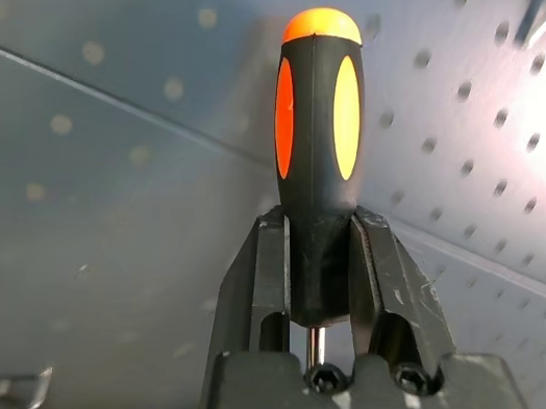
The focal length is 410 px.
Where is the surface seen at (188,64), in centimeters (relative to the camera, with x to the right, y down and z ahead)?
(-2.7, -4.5, 13.0)

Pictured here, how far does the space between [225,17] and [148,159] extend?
0.173 feet

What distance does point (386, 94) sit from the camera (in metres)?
0.153

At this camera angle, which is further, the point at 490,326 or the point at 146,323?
the point at 490,326

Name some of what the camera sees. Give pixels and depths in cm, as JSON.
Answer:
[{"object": "slim screwdriver", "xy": [318, 155], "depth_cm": 10.7}]

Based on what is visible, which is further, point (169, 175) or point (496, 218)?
point (496, 218)

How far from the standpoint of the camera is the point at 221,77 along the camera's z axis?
0.135 meters

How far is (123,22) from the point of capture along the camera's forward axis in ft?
0.395

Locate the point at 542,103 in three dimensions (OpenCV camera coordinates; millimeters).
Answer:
(119, -45, 176)

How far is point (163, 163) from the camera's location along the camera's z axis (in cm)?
14.2

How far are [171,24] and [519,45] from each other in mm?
135

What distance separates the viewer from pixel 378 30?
0.142 metres

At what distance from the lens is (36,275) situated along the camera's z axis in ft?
0.483

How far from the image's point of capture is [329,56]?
0.338 feet

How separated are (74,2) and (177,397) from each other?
165 mm

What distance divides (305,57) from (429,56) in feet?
0.235

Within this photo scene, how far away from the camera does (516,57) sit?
0.162 meters

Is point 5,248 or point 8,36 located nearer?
point 8,36
